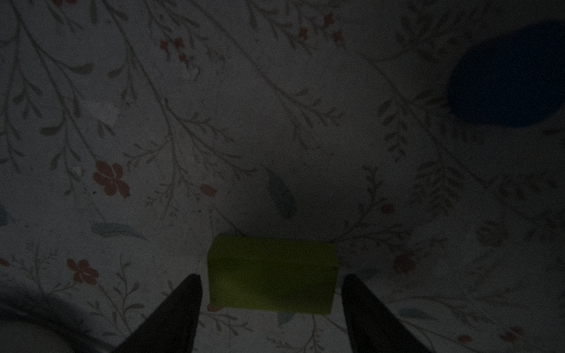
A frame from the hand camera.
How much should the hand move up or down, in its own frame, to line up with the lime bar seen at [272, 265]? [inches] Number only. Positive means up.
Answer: 0.5
